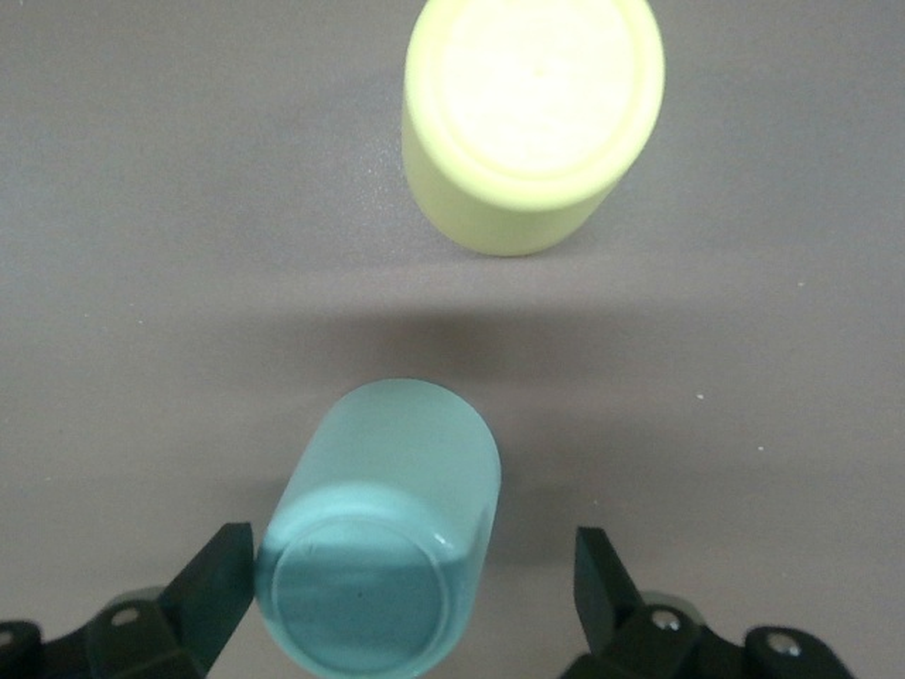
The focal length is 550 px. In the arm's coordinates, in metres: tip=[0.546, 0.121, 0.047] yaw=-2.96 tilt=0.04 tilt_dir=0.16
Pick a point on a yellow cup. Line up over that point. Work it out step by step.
Yellow cup: at (532, 102)
Going straight down, the gripper lands at: (420, 540)
Gap right in the image ≈ 0.030 m
Gap up in the image ≈ 0.115 m
Image right, in the arm's axes = (cos(yaw), sin(yaw)) = (cos(-2.96), sin(-2.96)) = (-0.984, -0.181)
Image up, in the arm's axes = (-sin(yaw), cos(yaw)) = (0.181, -0.984)
Move = gap right * image right + gap up * image up = 0.030 * (-0.984, -0.181) + 0.115 * (0.181, -0.984) = (-0.009, -0.119) m
Goal = tip + move = (0.546, 0.121) + (-0.009, -0.119) = (0.537, 0.002) m
Distance to move = sqrt((-0.009)^2 + (-0.119)^2) = 0.119 m
Already lined up (within 0.02 m)? 0.119 >= 0.02, so no
